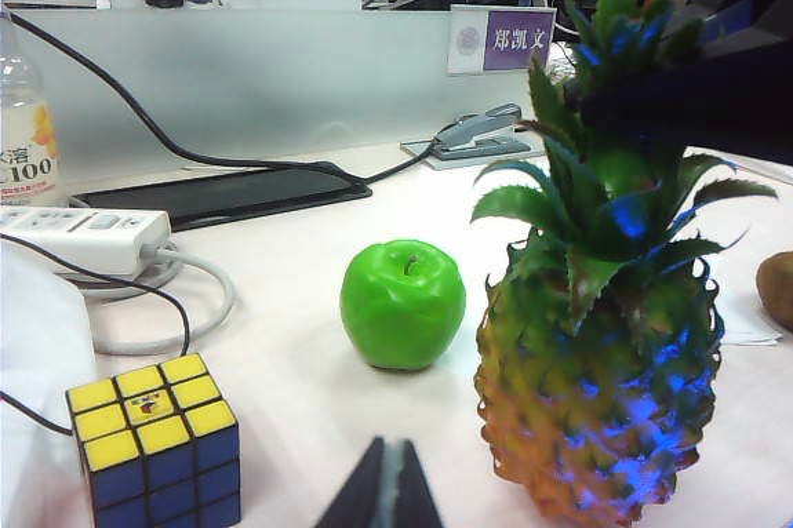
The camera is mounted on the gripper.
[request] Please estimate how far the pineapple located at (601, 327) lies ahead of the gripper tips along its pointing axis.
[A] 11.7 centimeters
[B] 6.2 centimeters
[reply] [A]
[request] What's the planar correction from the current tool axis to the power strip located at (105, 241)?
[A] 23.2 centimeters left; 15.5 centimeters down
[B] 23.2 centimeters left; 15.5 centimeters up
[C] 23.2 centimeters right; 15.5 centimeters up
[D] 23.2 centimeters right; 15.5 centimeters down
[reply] [A]
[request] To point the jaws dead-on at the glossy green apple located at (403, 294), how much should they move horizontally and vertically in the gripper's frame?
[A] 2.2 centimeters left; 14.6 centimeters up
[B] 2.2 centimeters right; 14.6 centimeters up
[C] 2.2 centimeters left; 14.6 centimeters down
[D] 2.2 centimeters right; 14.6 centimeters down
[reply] [C]
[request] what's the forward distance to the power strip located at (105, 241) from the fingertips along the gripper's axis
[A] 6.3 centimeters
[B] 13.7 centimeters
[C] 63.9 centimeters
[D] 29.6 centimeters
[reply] [D]
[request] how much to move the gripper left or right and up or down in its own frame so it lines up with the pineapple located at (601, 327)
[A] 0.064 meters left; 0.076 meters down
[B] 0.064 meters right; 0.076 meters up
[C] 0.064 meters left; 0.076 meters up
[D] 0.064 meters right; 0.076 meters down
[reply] [D]
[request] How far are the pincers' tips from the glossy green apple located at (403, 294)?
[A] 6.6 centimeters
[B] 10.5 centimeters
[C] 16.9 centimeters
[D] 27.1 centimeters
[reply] [D]
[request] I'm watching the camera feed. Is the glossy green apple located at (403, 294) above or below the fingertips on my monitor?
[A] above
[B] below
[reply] [A]
